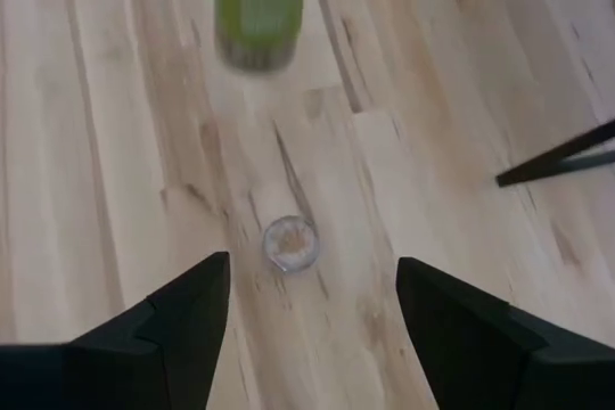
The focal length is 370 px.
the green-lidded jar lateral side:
left
